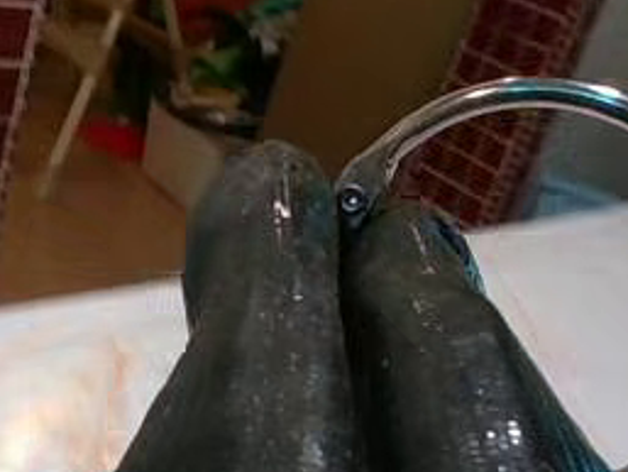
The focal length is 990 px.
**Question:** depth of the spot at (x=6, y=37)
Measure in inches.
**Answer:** Approximately 32.6 in.

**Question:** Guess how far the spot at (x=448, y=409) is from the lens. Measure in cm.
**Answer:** I'd say 6.5 cm.

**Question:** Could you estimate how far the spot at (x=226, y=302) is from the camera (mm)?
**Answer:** Roughly 74 mm from the viewpoint.

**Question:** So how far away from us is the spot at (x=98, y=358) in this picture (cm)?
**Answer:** It's 42.6 cm away.

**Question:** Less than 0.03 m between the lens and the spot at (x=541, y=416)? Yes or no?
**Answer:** no

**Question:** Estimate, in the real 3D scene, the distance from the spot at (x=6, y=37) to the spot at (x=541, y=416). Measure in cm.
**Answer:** It comes to 83.2 cm.

